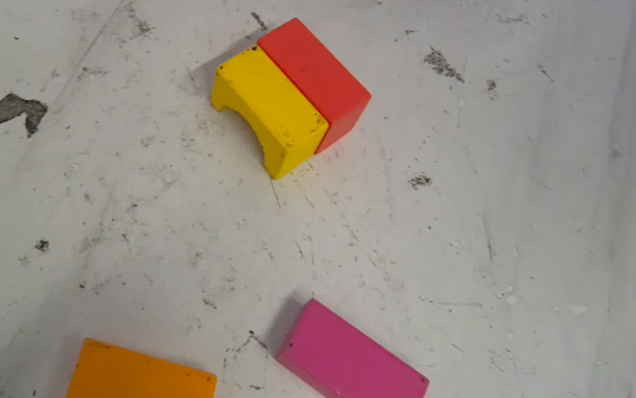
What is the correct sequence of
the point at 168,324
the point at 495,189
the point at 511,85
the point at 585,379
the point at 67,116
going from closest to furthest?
the point at 168,324, the point at 67,116, the point at 585,379, the point at 495,189, the point at 511,85

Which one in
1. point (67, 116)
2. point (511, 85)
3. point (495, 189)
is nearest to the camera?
point (67, 116)

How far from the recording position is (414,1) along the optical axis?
1.163 ft

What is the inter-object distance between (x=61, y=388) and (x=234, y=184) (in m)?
0.123

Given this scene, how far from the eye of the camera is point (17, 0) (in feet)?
0.854

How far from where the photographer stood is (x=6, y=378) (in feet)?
0.606

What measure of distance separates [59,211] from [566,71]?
0.327m

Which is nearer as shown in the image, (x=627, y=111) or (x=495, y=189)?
(x=495, y=189)

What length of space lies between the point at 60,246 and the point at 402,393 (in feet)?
0.545

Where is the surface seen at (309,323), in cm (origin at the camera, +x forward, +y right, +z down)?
(22.4, -0.6, 5.2)

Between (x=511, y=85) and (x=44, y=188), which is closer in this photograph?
(x=44, y=188)

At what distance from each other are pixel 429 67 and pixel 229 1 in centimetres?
13.1

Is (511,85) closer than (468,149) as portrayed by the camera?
No

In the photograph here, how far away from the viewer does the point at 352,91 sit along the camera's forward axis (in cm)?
26.7

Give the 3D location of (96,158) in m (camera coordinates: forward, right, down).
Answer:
(0.237, -0.115, -0.020)

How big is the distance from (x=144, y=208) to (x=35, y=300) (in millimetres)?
65

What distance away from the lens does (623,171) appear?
0.340 metres

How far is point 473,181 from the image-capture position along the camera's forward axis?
304 mm

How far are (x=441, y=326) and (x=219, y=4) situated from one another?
214mm

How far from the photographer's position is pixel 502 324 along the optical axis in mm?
271

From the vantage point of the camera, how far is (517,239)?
296 millimetres

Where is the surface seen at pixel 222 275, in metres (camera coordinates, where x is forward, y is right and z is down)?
(0.234, -0.048, 0.035)

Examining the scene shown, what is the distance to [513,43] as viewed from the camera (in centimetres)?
36.3
